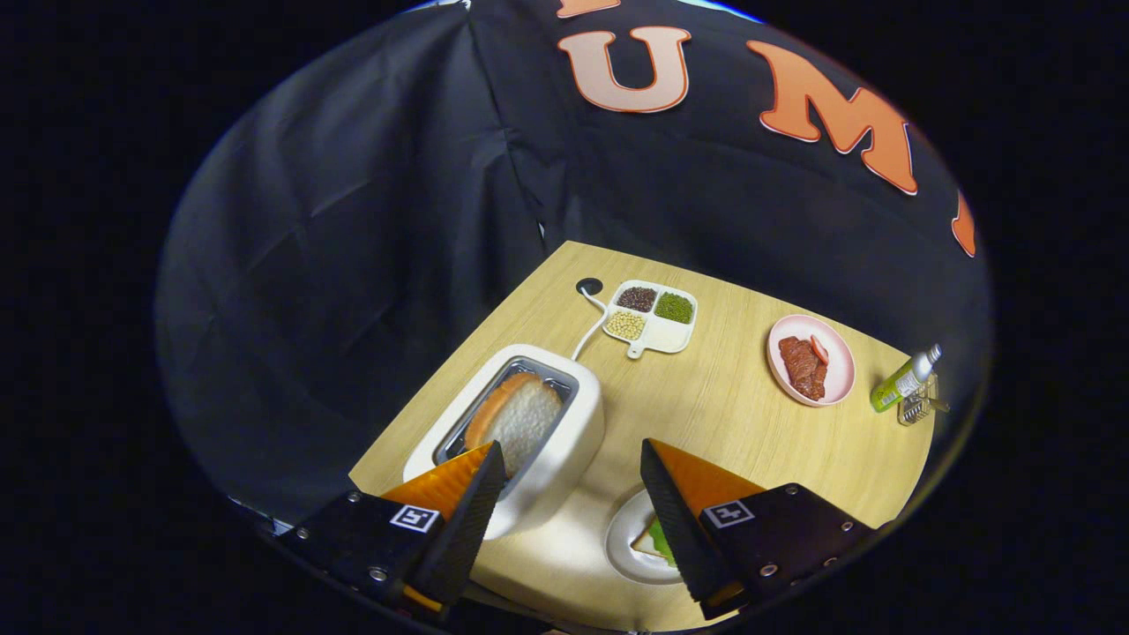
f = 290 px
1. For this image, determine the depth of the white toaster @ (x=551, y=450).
213 millimetres
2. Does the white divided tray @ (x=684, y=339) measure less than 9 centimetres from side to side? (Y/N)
N
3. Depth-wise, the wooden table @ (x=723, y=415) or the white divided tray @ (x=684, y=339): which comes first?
the wooden table
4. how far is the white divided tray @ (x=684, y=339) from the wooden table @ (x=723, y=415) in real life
156 millimetres
